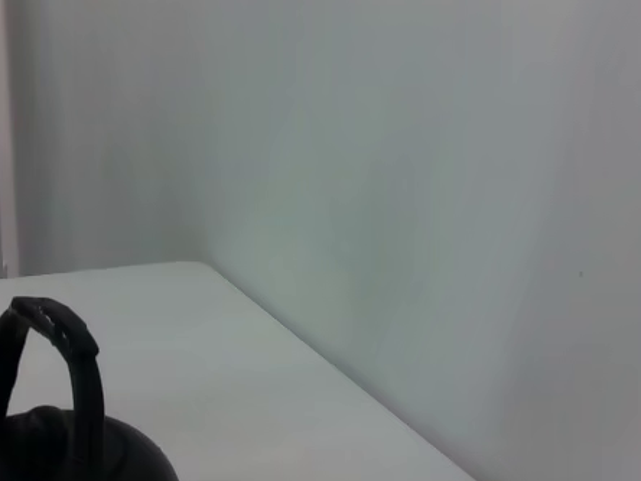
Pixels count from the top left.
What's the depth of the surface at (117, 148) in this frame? 1.014 meters
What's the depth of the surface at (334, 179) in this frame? 0.625 meters
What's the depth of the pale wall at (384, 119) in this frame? 0.566 meters
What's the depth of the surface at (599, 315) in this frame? 0.436 meters
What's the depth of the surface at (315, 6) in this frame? 0.618 meters
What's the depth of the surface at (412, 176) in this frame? 0.547 meters
